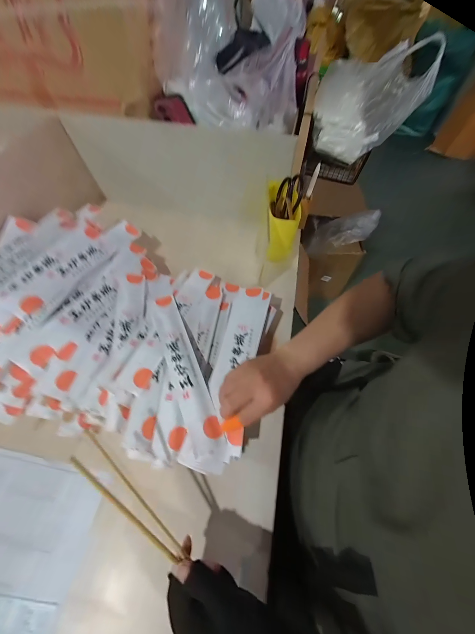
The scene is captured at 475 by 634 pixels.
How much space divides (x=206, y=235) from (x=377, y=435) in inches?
21.07

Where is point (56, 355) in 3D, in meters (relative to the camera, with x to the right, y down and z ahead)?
(-0.282, 0.060, 0.376)

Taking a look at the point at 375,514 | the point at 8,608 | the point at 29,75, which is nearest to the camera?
the point at 375,514

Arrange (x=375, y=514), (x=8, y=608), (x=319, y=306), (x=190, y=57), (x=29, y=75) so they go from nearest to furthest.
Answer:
(x=375, y=514) < (x=8, y=608) < (x=190, y=57) < (x=29, y=75) < (x=319, y=306)

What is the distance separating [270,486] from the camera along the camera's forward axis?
0.35 metres

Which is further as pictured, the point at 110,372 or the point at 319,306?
the point at 319,306

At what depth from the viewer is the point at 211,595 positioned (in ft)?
0.76

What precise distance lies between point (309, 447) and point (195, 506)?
0.18m

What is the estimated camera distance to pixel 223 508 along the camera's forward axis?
1.099 feet

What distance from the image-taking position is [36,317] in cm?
39.4

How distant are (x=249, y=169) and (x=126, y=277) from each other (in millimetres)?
391

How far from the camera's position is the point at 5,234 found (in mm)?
479

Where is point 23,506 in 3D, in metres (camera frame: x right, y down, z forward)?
(-0.302, 0.268, 0.341)

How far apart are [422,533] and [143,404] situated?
13.31 inches

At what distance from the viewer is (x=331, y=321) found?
1.182 ft

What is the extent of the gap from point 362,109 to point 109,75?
0.52m

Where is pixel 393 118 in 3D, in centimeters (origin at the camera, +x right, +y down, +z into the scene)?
(31.9, -40.5, 49.4)

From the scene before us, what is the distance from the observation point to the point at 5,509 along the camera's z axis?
338 mm

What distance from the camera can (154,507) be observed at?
34.1 centimetres

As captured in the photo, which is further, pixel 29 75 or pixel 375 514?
pixel 29 75

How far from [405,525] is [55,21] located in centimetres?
87.2

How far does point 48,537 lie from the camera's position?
0.33 metres

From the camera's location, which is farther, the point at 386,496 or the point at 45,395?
the point at 45,395
